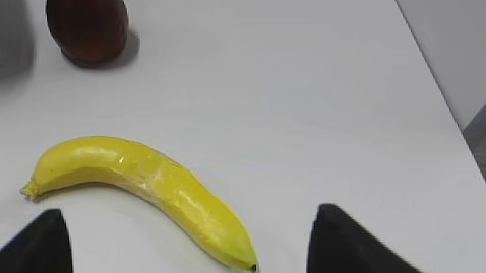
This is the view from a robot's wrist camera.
Q1. Would the banana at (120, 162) remain out ahead of the end effector after it moves 9 centimetres forward?
A1. Yes.

Q2. The banana sideways from the fingers: how far?
A2. 4.8 centimetres left.

